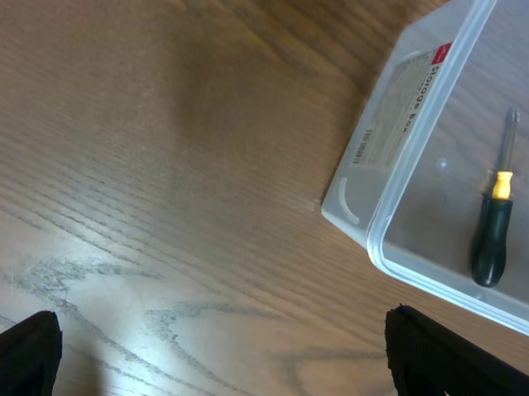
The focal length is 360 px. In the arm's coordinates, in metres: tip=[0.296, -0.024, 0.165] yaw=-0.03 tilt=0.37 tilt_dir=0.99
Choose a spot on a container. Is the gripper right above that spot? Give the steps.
Container: at (488, 58)
Going straight down, the gripper lands at: (187, 210)
Gap right in the image ≈ 0.245 m
Gap up in the image ≈ 0.122 m
Image right, in the arm's axes = (cos(yaw), sin(yaw)) = (cos(-0.03), sin(-0.03)) = (1.000, -0.030)
Image up, in the arm's axes = (-sin(yaw), cos(yaw)) = (0.030, 1.000)
Move = gap right × image right + gap up × image up = 0.245 × (1.000, -0.030) + 0.122 × (0.030, 1.000) = (0.249, 0.115) m
Target = tip + move = (0.296, -0.024) + (0.249, 0.115) = (0.545, 0.091) m
Length of the move = √(0.249² + 0.115²) = 0.274 m
Lined up (within 0.02 m)? 0.274 ≥ 0.02, so no
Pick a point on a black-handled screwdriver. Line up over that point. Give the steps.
Black-handled screwdriver: at (488, 252)
Going straight down, the gripper lands at: (187, 210)
Gap right in the image ≈ 0.253 m
Gap up in the image ≈ -0.038 m
Image right, in the arm's axes = (cos(yaw), sin(yaw)) = (cos(-0.03), sin(-0.03)) = (1.000, -0.030)
Image up, in the arm's axes = (-sin(yaw), cos(yaw)) = (0.030, 1.000)
Move = gap right × image right + gap up × image up = 0.253 × (1.000, -0.030) + (-0.038) × (0.030, 1.000) = (0.252, -0.046) m
Target = tip + move = (0.296, -0.024) + (0.252, -0.046) = (0.548, -0.070) m
Length of the move = √(0.252² + (-0.046)²) = 0.256 m
Lined up before the move (within 0.02 m)? 0.256 ≥ 0.02, so no
